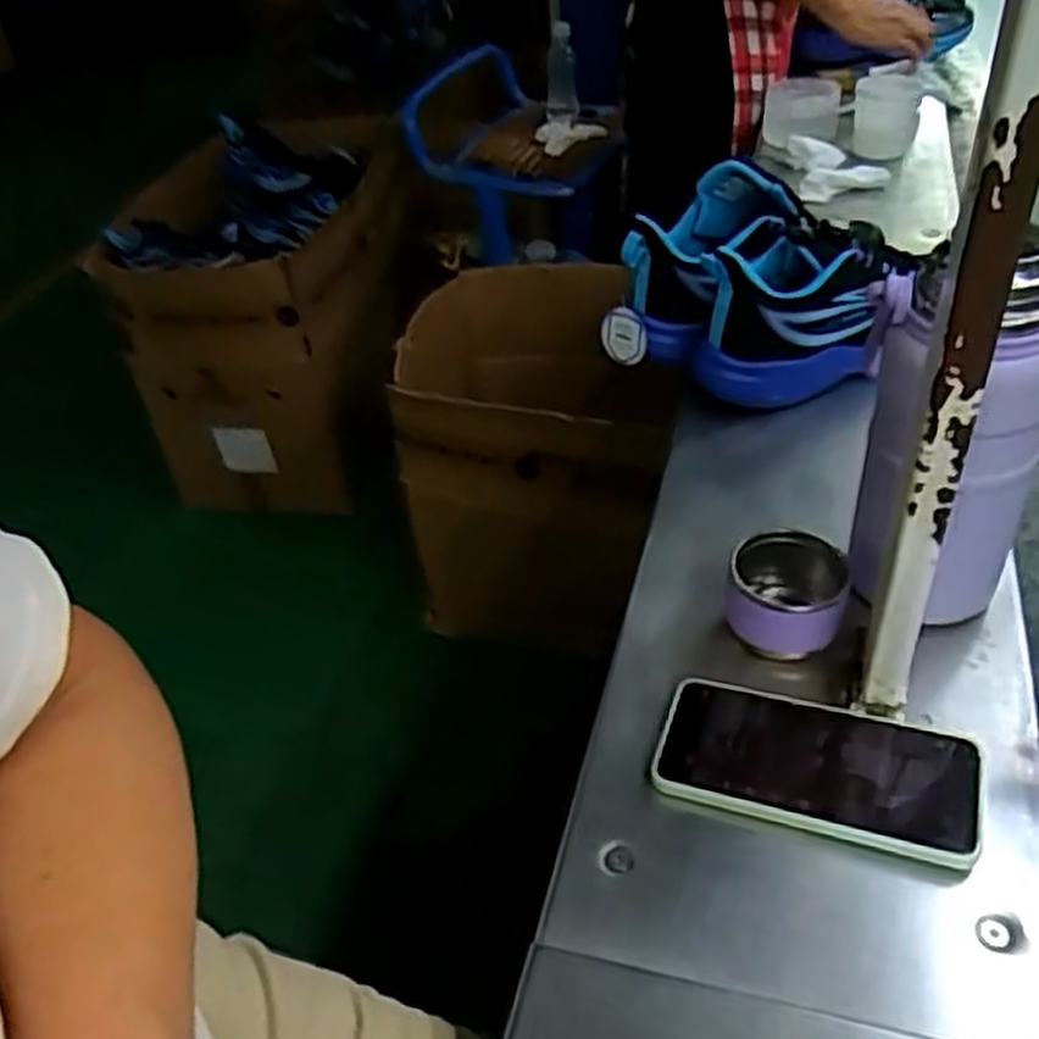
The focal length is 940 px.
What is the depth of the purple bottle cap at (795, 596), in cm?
57.1
